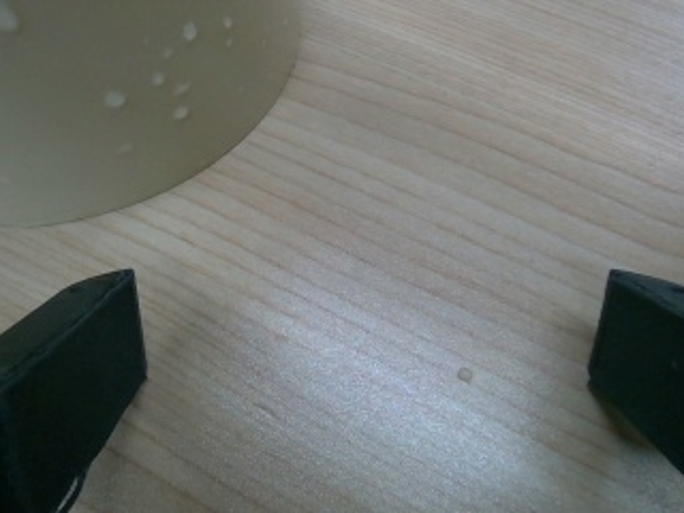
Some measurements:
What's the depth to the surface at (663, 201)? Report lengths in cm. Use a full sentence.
The camera sees the surface at (663, 201) at a depth of 11.8 cm.
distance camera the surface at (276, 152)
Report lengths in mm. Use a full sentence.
The distance between the lens and the surface at (276, 152) is 122 mm.
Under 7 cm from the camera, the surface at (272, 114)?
no
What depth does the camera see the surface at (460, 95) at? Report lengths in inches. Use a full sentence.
Relative to the camera, the surface at (460, 95) sits at a depth of 5.2 in.
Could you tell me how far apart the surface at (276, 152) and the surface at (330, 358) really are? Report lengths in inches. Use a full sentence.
The actual distance between the surface at (276, 152) and the surface at (330, 358) is close to 2.2 in.
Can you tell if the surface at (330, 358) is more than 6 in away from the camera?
no
